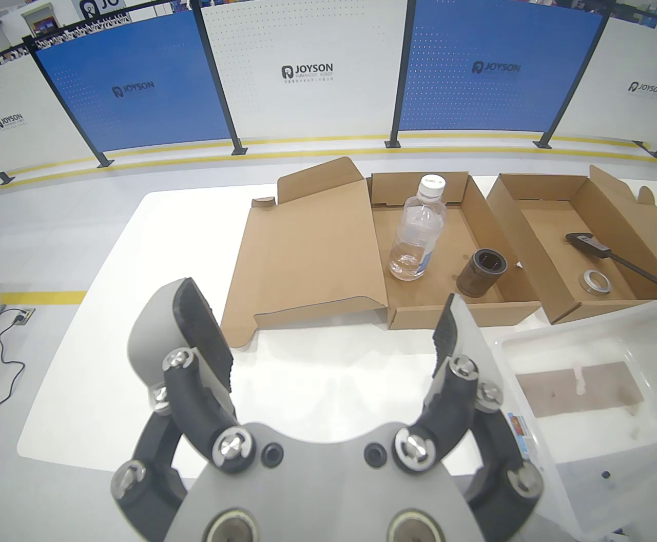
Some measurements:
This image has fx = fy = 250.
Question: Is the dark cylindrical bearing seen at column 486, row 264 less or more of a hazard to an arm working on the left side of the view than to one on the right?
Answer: Less

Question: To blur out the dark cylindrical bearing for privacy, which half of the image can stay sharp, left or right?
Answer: Left

